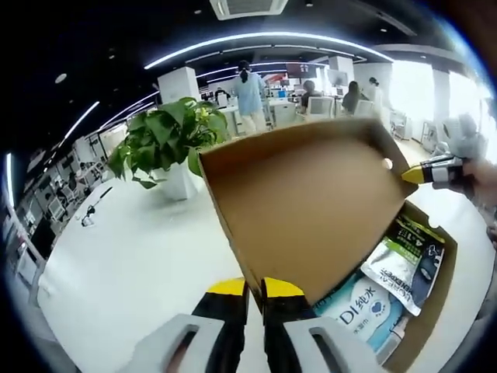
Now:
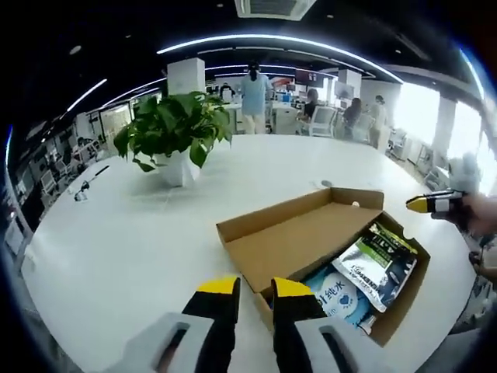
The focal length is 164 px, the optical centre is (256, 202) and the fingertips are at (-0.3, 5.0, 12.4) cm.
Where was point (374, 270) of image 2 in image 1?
[405, 268]
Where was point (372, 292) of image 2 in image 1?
[405, 294]
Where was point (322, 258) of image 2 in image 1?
[352, 264]
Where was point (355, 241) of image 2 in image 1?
[382, 239]
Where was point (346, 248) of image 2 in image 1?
[374, 248]
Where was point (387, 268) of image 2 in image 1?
[417, 265]
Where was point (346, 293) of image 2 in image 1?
[378, 299]
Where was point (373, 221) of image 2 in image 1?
[398, 213]
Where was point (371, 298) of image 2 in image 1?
[405, 301]
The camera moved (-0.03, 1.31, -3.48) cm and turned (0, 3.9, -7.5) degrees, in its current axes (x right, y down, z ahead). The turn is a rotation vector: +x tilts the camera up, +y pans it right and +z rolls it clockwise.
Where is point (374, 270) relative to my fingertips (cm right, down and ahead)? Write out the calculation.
Same point in image 1: (405, 268)
Lens distortion: too large to triangulate
Depth by eye ≈ 18.7 cm
Right of the camera ≈ 18.2 cm
Down from the camera ≈ 10.4 cm
Offset = (right, down, depth) − fingertips = (18.2, 10.4, 18.7) − (-0.3, 5.0, 12.4) = (18.5, 5.4, 6.3) cm
Between the fingers? no
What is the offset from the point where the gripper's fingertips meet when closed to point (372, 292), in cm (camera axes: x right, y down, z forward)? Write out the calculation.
Same point in image 1: (405, 294)
Lens distortion: too large to triangulate
Depth by eye ≈ 16.1 cm
Right of the camera ≈ 16.4 cm
Down from the camera ≈ 12.6 cm
Offset = (right, down, depth) − fingertips = (16.4, 12.6, 16.1) − (-0.3, 5.0, 12.4) = (16.7, 7.6, 3.7) cm
Between the fingers? no
